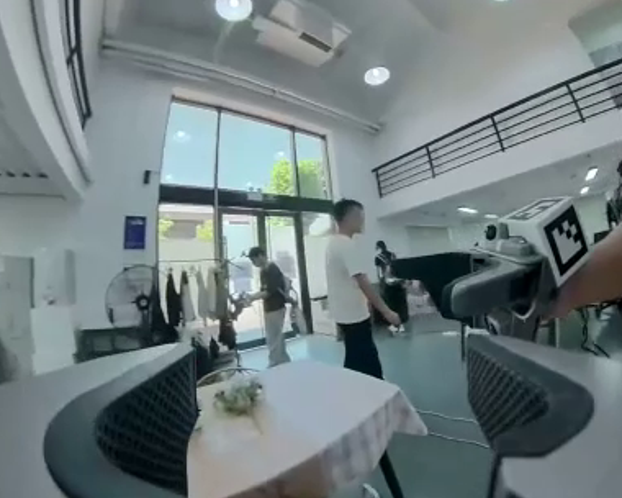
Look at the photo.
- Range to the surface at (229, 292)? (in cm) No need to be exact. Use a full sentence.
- The distance from the camera to the surface at (229, 292) is 409 centimetres.
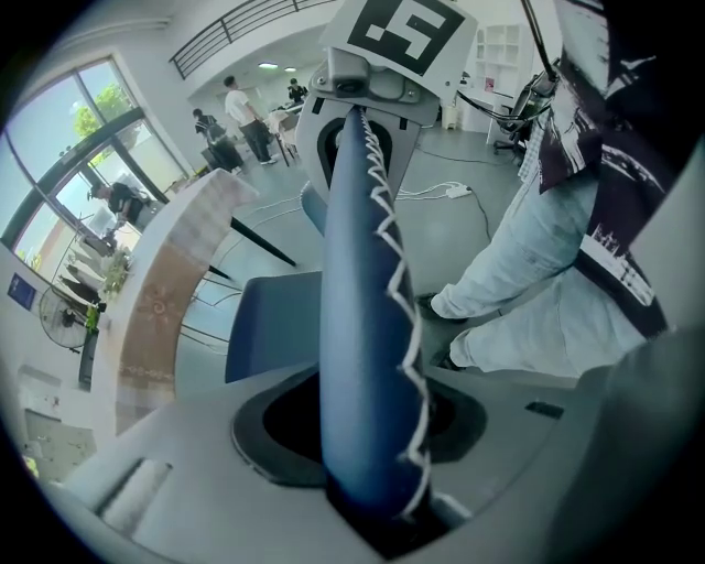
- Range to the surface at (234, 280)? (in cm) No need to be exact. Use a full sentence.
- The distance from the camera to the surface at (234, 280) is 126 centimetres.
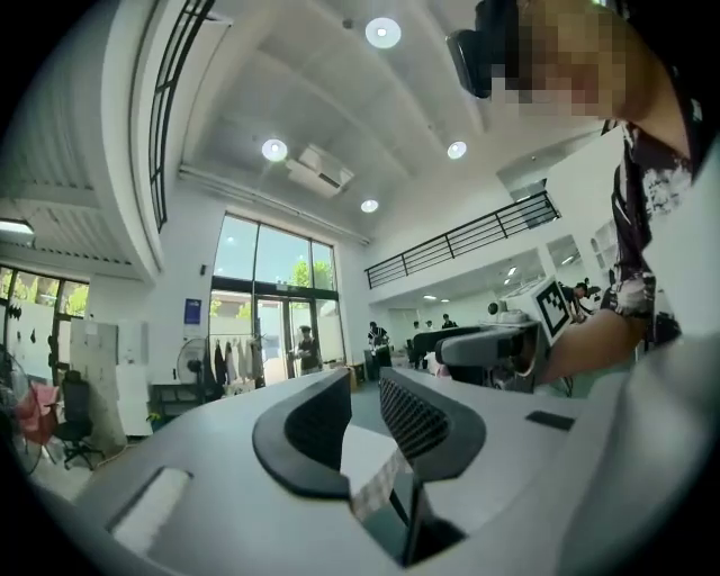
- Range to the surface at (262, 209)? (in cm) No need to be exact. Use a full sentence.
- The distance from the camera to the surface at (262, 209) is 419 centimetres.
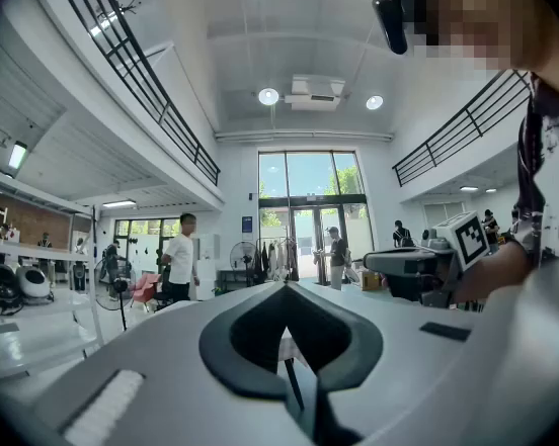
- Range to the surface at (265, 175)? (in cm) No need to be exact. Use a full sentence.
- The distance from the camera to the surface at (265, 175) is 512 centimetres.
